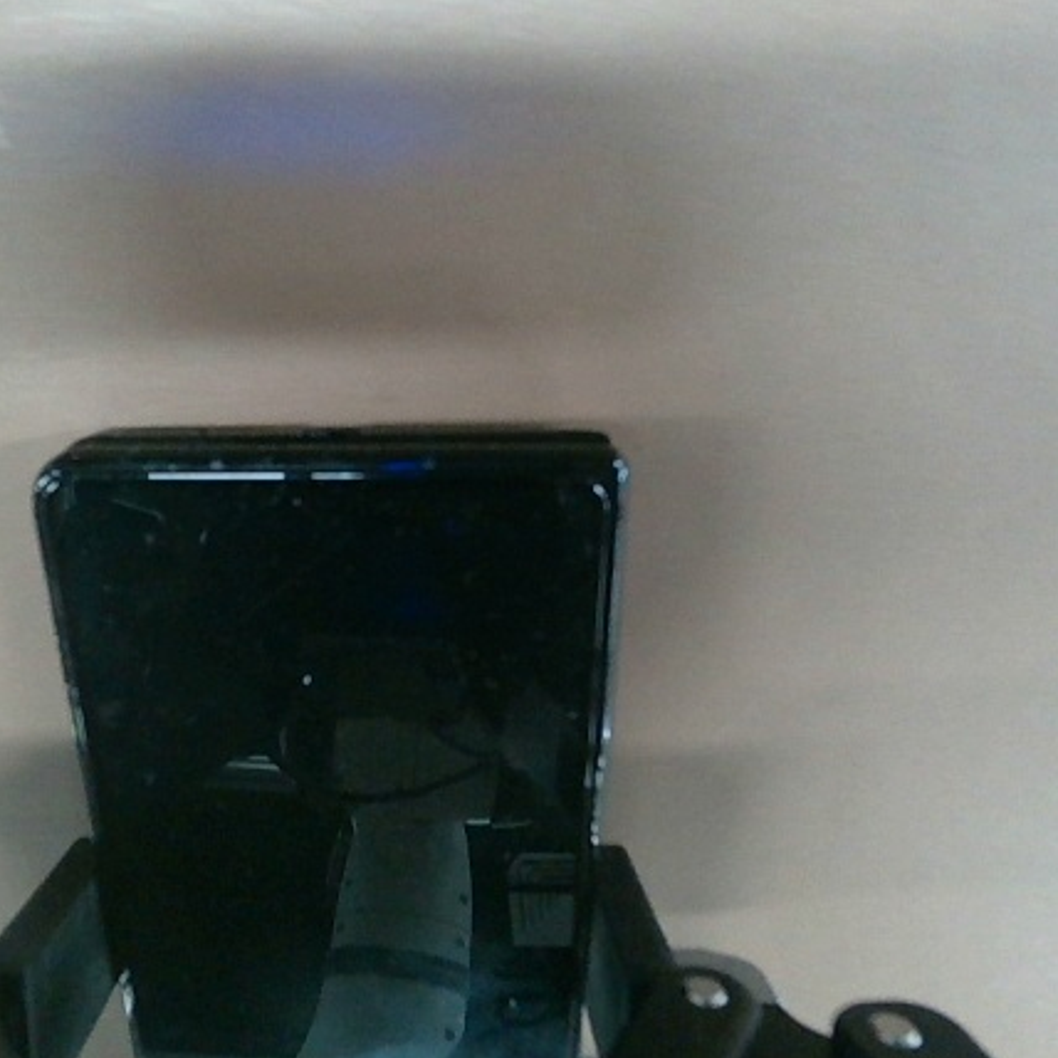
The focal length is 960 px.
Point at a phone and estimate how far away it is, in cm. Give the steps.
Location: (334, 639)
Opposite edges: (85, 774), (599, 774)
Size in pixels = 599 − 85 = 514 px
Physical size ≈ 7.0 cm
Distance = focal length × physical size / size in pixels = 960 × 7.0 / 514 = 13.1 cm
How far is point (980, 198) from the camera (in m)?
0.116
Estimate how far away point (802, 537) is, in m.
0.134
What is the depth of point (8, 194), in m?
0.112
